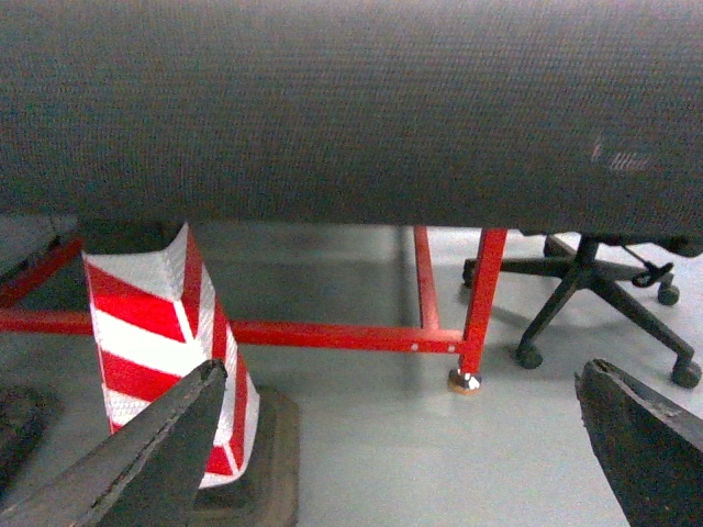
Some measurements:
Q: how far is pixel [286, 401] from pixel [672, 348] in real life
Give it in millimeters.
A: My estimate is 947 millimeters.
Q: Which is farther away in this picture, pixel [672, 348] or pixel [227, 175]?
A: Pixel [672, 348] is farther.
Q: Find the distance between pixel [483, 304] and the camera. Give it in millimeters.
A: 926 millimeters, roughly.
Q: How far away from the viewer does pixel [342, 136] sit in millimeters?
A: Roughly 132 millimeters.
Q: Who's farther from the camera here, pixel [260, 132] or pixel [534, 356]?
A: Pixel [534, 356] is further away.
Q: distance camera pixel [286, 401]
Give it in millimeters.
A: Around 996 millimeters.
